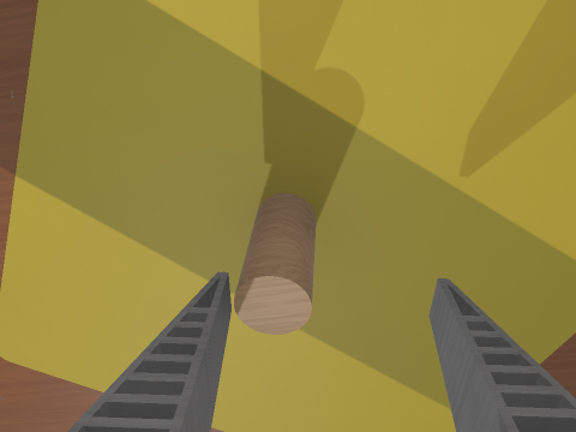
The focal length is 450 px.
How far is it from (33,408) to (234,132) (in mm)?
229

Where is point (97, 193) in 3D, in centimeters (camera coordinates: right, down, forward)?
(-8.1, -0.9, 19.5)

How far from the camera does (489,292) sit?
0.207 m

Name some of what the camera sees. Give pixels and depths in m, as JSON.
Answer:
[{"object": "cylinder", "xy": [279, 267], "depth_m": 0.146}]

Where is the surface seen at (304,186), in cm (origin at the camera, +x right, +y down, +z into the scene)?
(0.7, -1.2, 18.6)

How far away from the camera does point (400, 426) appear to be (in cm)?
26.3

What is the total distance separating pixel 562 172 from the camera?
0.568ft

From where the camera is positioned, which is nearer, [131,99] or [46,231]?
[131,99]

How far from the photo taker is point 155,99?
171mm

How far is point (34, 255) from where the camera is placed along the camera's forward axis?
0.709ft

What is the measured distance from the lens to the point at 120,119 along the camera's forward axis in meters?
0.177

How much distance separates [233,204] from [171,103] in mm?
48

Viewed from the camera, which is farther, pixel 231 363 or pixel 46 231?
pixel 231 363

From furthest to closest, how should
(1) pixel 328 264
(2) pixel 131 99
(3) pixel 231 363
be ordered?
(3) pixel 231 363 → (1) pixel 328 264 → (2) pixel 131 99

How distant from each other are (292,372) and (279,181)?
0.116m

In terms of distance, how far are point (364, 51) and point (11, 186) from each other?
15.7 cm

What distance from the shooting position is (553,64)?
153 mm

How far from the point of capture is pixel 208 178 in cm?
18.7
